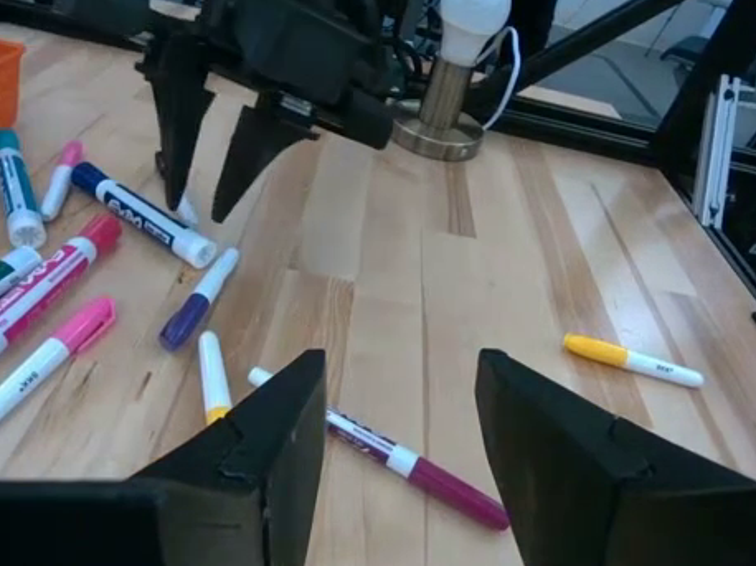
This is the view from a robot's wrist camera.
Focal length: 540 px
The estimated depth of the blue marker seen at (124, 202) from the camera is 33.4 cm.
The estimated depth of the purple marker seen at (182, 322) from the camera is 27.5 cm.
The estimated depth of the magenta marker seen at (2, 322) from the camera is 24.6 cm.
The sideways correction needed to align the end effector with the purple marker seen at (182, 322) is 10.0 cm to the left.
